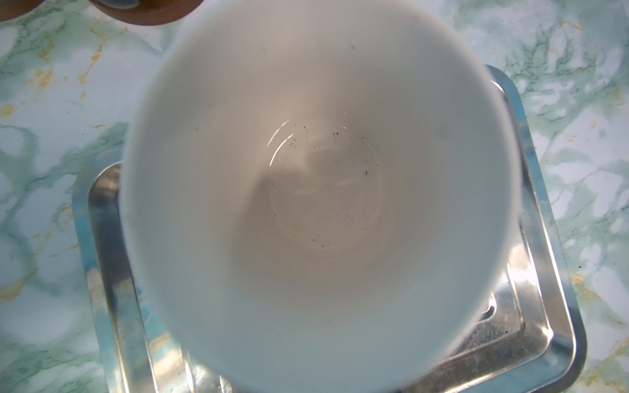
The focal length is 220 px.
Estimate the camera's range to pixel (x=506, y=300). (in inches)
7.4 inches.

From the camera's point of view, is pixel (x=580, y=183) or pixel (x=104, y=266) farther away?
Pixel (x=580, y=183).

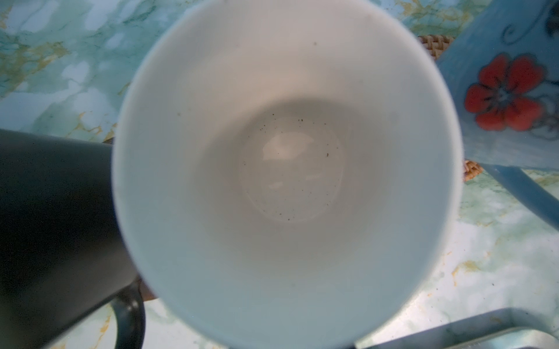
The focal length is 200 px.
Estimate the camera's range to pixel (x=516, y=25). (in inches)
2.4 inches.

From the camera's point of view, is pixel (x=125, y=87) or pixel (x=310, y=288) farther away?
Pixel (x=125, y=87).

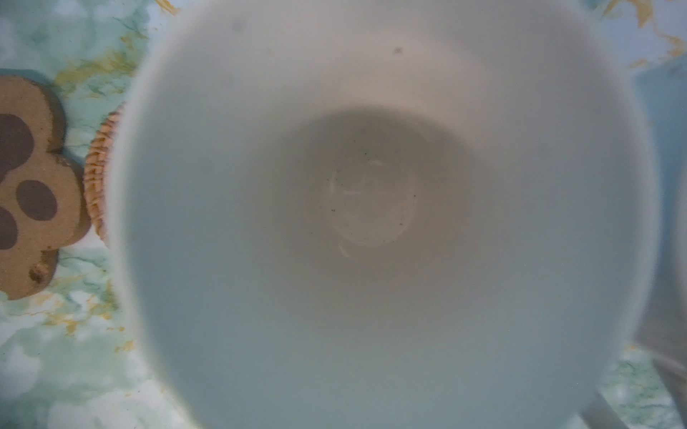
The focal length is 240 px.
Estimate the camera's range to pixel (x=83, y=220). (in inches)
5.5 inches.

